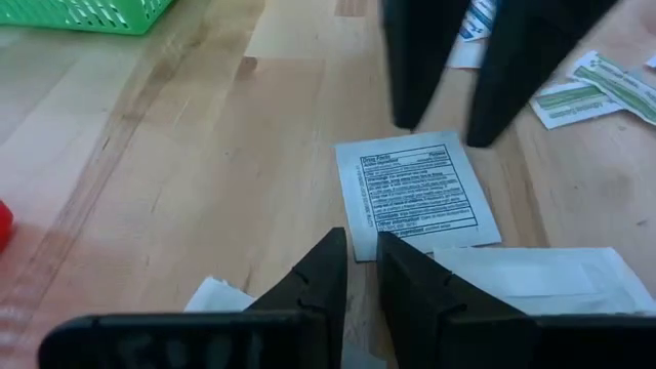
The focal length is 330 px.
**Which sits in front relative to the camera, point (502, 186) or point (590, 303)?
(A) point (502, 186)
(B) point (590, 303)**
(B)

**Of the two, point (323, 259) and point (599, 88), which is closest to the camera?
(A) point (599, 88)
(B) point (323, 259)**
(B)

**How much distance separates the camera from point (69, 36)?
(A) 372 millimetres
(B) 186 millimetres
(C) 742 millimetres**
(B)

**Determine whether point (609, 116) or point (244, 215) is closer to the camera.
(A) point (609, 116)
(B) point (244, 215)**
(B)

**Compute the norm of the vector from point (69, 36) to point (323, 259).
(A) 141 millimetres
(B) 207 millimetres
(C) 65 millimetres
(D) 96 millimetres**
(B)

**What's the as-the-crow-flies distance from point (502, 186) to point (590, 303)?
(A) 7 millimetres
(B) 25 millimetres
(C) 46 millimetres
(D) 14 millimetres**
(C)

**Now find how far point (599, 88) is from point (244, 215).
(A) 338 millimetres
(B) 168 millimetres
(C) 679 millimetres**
(B)

